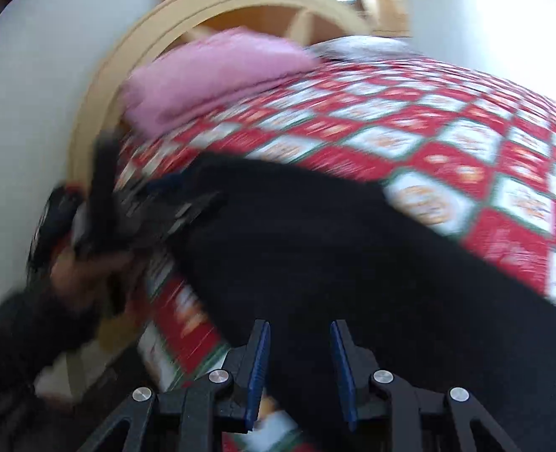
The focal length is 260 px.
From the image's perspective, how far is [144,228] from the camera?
21.3 cm

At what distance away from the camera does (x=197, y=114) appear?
604mm

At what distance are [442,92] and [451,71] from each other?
0.510 m

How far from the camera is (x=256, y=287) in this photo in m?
0.178

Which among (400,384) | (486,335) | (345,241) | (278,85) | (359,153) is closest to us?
(400,384)

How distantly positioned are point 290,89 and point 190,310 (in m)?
0.622

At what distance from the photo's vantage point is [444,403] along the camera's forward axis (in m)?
0.053

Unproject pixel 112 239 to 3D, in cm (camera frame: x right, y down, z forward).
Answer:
(-15.1, 0.7, 20.0)

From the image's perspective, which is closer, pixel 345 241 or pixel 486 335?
pixel 486 335

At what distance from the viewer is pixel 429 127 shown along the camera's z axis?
31.6 cm

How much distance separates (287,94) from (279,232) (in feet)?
1.673

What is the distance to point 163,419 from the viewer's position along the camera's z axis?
58 millimetres

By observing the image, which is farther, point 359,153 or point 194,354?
point 359,153

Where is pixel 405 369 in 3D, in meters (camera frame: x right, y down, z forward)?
(0.067, 0.074, 0.108)

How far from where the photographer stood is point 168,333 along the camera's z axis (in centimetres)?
20.1

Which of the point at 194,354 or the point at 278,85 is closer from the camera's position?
the point at 194,354

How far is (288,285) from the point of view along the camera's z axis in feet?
0.551

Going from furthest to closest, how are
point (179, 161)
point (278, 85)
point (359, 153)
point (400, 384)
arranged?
point (278, 85), point (179, 161), point (359, 153), point (400, 384)

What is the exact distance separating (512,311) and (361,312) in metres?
0.098

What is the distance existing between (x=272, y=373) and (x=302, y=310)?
43 mm

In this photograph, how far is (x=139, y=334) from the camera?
22.1cm

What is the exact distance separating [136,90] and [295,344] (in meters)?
0.709

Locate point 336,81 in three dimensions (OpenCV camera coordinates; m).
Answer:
(0.148, -0.397, 0.614)
